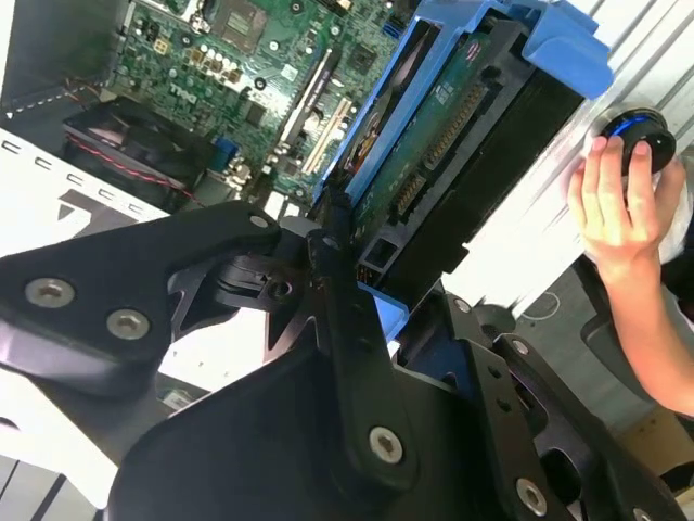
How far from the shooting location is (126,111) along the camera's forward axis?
1.148 ft

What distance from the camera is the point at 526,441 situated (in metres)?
0.079

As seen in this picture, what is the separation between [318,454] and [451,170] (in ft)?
0.233

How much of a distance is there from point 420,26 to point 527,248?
1.350 ft

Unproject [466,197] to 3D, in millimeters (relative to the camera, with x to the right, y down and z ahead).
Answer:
(30, -15, 107)

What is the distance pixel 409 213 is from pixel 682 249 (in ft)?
2.668

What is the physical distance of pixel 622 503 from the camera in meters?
0.079

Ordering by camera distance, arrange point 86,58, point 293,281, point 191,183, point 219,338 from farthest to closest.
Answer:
point 219,338
point 86,58
point 191,183
point 293,281

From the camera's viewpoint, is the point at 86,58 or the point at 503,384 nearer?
the point at 503,384

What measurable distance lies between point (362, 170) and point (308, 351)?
79 millimetres

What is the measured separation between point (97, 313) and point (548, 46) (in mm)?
98

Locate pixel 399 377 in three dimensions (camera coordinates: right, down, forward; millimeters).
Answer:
(11, 24, 88)

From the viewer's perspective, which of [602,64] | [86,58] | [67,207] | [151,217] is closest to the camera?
[602,64]

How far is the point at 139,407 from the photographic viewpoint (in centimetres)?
6.6

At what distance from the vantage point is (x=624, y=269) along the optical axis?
0.483m

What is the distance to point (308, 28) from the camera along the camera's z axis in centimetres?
38.2

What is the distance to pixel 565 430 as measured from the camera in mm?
97

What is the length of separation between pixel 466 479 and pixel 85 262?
7.5cm

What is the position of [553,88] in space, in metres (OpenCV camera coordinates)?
(0.045, -0.037, 0.093)

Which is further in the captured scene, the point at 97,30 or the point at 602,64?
the point at 97,30

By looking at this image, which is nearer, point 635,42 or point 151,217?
point 151,217

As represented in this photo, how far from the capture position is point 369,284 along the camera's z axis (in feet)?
0.396

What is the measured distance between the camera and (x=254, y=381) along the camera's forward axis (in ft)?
0.238
